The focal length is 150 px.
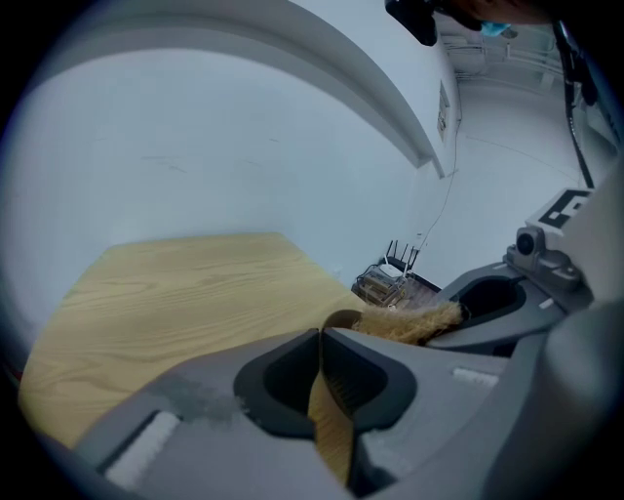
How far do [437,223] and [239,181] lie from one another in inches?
75.94

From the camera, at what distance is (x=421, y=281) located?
1695mm

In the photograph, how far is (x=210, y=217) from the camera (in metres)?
0.375

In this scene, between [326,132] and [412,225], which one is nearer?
[326,132]

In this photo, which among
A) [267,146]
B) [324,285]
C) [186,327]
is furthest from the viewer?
[267,146]

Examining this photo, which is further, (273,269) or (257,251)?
(257,251)

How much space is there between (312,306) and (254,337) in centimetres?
9.9

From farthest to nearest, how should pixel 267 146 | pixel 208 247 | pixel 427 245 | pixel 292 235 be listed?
pixel 427 245, pixel 292 235, pixel 267 146, pixel 208 247

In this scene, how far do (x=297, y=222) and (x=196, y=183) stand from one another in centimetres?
37.0

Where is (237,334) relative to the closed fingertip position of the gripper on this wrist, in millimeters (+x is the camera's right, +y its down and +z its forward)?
(-104, 48, 48)

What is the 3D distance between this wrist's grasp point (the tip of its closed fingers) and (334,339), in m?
0.024

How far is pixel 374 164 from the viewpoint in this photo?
27.13 inches

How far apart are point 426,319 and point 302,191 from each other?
0.539 metres

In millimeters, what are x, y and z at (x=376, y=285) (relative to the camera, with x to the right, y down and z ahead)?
(474, 246, 1055)

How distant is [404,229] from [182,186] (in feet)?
5.297

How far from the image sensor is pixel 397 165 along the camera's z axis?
81.7 cm

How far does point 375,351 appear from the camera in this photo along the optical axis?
6.2 cm

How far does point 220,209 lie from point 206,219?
0.052 metres

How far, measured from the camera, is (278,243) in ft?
1.390

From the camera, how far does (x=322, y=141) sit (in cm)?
47.1

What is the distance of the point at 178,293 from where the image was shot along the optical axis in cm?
18.2

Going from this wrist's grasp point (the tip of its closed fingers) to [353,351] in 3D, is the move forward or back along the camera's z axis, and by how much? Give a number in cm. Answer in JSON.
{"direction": "back", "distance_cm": 4.2}

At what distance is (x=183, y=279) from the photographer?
0.690 feet

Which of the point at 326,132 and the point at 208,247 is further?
the point at 326,132

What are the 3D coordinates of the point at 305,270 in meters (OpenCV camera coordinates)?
(-0.019, 0.039, 0.317)

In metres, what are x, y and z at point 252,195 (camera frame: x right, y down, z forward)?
(-0.196, -0.181, 0.425)

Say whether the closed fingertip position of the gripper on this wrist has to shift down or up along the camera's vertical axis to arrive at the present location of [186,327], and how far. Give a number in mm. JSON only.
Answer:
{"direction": "down", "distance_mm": 42}
